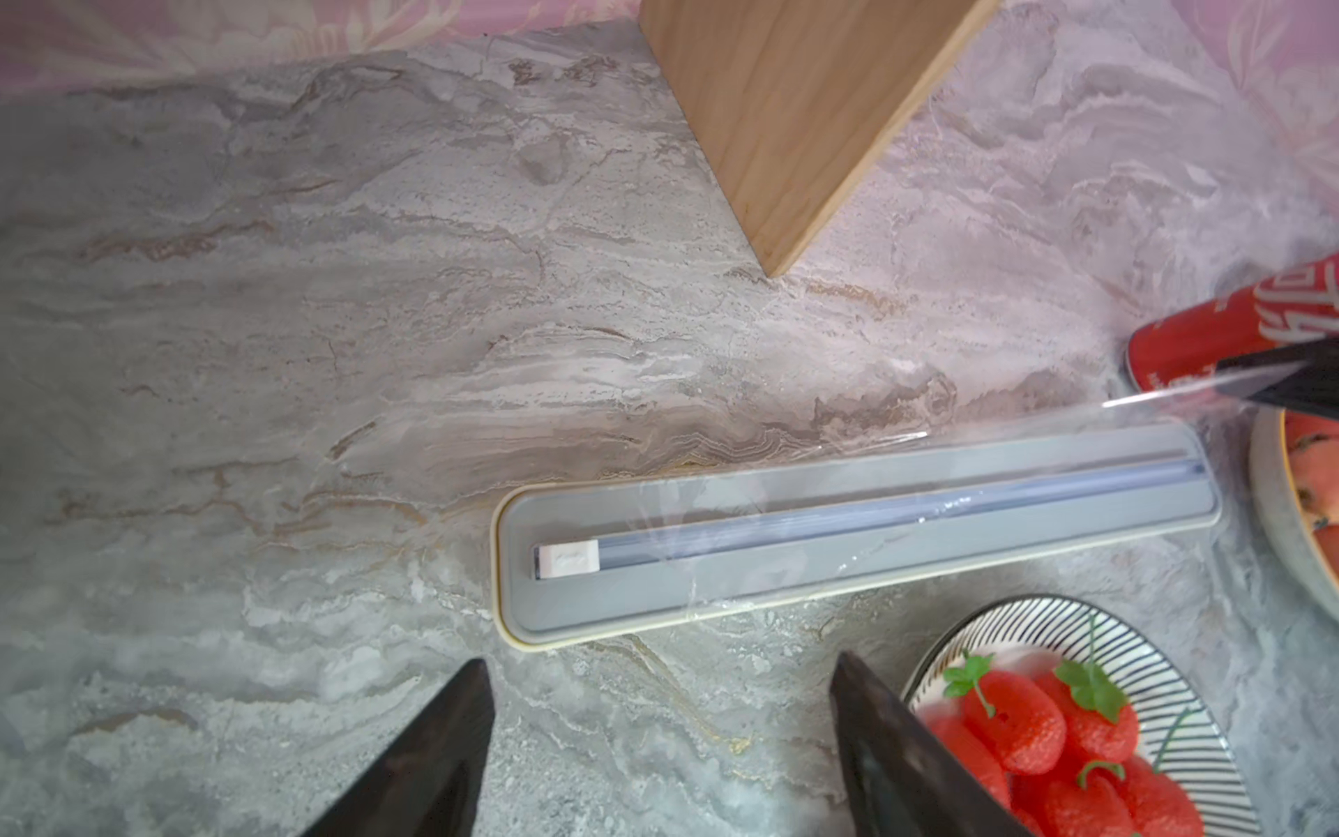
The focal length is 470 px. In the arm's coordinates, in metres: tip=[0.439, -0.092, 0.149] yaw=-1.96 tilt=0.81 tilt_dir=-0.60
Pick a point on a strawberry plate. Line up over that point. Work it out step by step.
Strawberry plate: at (1034, 632)
Going straight down, the gripper lands at: (622, 635)
Error right in the picture ≈ 0.218 m
Error up in the picture ≈ -0.009 m
Picture right, in the arm's axes = (cos(yaw), sin(yaw)) = (cos(-1.96), sin(-1.96)) = (-0.379, -0.925)
Picture up, in the arm's axes = (-sin(yaw), cos(yaw)) = (0.925, -0.379)
Move = error right × picture right + error up × picture up = 0.218 × (-0.379, -0.925) + (-0.009) × (0.925, -0.379) = (-0.091, -0.198) m
Target = tip + move = (0.439, -0.092) + (-0.091, -0.198) = (0.348, -0.290) m
Length of the move = √((-0.091)² + (-0.198)²) = 0.218 m
Lined up before the move (within 0.02 m)? 0.218 ≥ 0.02, so no
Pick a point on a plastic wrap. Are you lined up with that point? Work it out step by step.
Plastic wrap: at (616, 556)
Going straight down, the gripper lands at: (622, 635)
Error right in the picture ≈ -0.004 m
Error up in the picture ≈ 0.024 m
Picture right, in the arm's axes = (cos(yaw), sin(yaw)) = (cos(-1.96), sin(-1.96)) = (-0.379, -0.925)
Picture up, in the arm's axes = (-sin(yaw), cos(yaw)) = (0.925, -0.379)
Move = error right × picture right + error up × picture up = -0.004 × (-0.379, -0.925) + 0.024 × (0.925, -0.379) = (0.024, -0.005) m
Target = tip + move = (0.439, -0.092) + (0.024, -0.005) = (0.463, -0.097) m
Length of the move = √(0.024² + (-0.005)²) = 0.025 m
Lined up (within 0.02 m)? 0.025 ≥ 0.02, so no
